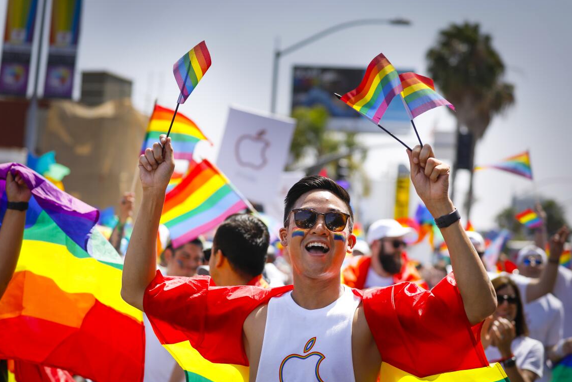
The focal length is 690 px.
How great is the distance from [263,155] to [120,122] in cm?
2474

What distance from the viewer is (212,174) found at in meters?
5.53

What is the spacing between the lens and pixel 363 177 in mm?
45423

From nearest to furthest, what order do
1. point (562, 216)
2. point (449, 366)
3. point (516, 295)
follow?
point (449, 366)
point (516, 295)
point (562, 216)

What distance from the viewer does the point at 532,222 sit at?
9.27 metres

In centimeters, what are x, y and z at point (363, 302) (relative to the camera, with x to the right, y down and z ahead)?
(30, 44, 271)

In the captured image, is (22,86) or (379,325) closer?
(379,325)

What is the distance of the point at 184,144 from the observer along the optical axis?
594 centimetres

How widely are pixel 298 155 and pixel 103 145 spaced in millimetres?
11832

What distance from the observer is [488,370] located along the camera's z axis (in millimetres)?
2676

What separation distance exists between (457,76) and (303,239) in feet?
103

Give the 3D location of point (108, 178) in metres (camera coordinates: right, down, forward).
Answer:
(-8.36, -0.58, 32.64)

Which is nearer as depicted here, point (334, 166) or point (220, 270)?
point (220, 270)

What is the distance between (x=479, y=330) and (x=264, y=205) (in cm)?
994

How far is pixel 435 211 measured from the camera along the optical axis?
7.96 feet

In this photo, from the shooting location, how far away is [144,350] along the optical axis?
11.7 ft

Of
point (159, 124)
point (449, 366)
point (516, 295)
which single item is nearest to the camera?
point (449, 366)

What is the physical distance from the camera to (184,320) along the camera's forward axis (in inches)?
107

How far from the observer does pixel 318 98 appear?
57.9 meters

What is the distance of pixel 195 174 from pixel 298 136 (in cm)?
3392

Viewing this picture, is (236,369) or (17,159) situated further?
(17,159)

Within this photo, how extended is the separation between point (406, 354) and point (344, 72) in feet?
189

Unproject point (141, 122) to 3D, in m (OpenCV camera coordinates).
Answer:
(-6.98, -3.30, 33.41)
